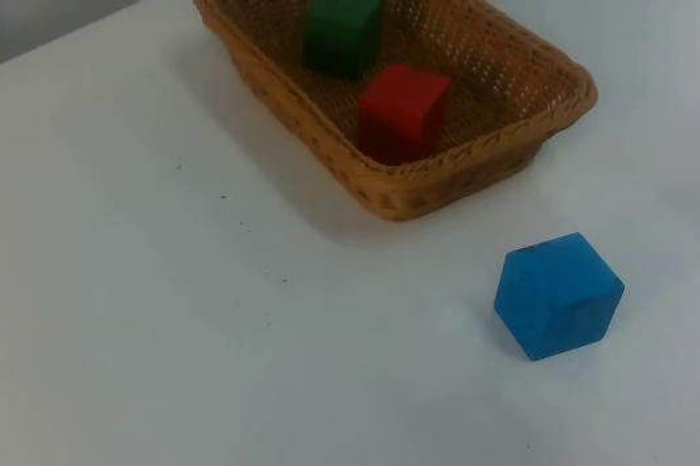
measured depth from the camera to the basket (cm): 52.7
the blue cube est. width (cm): 7.4
